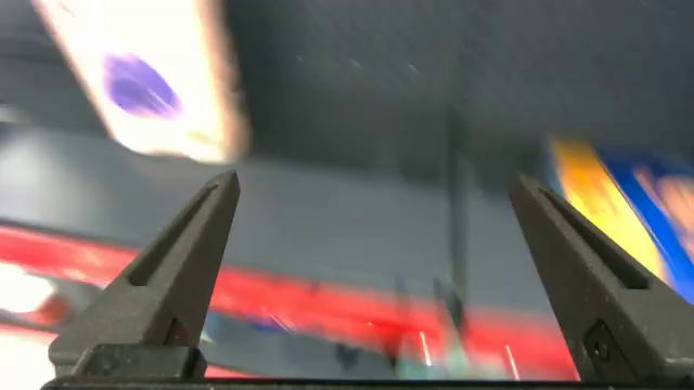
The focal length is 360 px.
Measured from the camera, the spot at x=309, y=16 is 43.8 cm away.
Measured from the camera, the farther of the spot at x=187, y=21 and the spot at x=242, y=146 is the spot at x=242, y=146.
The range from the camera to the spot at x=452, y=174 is 39.1 cm.
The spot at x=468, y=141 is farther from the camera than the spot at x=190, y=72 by 8.5 cm.
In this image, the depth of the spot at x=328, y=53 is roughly 47.0 cm.
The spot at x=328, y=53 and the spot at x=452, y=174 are 23.1 cm apart.
